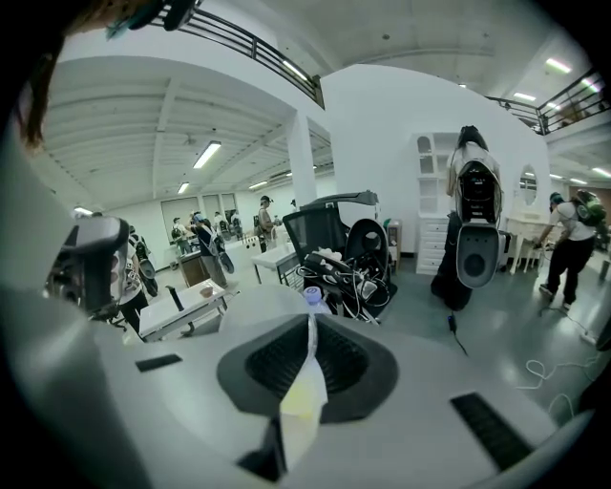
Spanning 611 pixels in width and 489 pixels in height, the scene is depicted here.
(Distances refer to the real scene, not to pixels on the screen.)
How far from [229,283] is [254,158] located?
3.134 metres

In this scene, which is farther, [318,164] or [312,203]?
[318,164]

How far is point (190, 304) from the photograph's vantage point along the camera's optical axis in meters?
0.799

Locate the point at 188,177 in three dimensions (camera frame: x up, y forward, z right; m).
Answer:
(1.944, 3.257, -3.626)

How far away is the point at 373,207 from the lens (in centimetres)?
120.2

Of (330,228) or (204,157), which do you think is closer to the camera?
(330,228)

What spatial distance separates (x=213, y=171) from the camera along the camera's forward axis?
3.558m

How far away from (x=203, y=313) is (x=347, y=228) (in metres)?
1.298

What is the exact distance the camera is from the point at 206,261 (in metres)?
2.255

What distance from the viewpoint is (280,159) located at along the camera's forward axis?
380.6 cm

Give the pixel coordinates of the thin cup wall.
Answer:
(304, 399)

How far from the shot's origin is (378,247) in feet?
3.068

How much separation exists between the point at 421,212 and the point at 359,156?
1304mm

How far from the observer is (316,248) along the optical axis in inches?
37.92

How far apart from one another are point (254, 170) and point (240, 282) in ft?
11.986

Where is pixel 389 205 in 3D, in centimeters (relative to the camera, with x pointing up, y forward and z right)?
(58.1, 205.2, 121.6)

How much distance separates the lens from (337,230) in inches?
45.23

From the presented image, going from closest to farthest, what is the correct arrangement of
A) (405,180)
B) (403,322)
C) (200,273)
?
(403,322) → (405,180) → (200,273)
